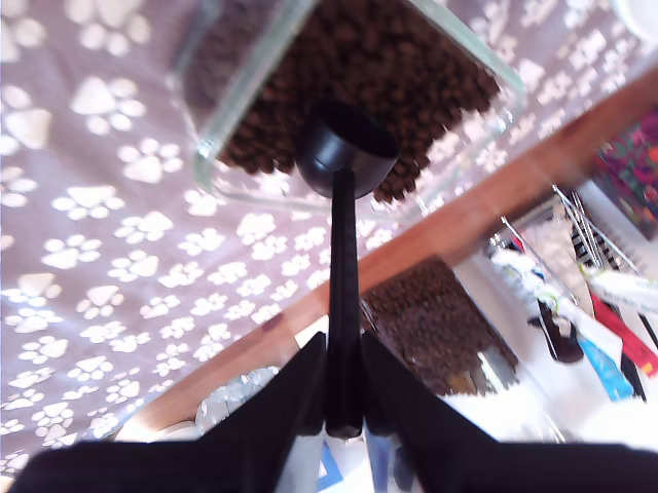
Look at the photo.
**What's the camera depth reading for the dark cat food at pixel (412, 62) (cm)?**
23.9cm or so.

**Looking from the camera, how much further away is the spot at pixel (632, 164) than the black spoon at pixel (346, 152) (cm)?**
The spot at pixel (632, 164) sits 40.2cm further back.

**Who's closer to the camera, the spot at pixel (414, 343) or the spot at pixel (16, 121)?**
The nearer one is the spot at pixel (16, 121).

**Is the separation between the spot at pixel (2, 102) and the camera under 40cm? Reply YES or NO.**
YES

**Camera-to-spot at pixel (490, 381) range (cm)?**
59.4cm from the camera.

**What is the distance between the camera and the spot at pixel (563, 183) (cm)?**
Estimated at 65.5cm.

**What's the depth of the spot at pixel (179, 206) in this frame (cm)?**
29.9cm.

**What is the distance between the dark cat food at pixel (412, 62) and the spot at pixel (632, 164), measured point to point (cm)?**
They're about 49.5cm apart.

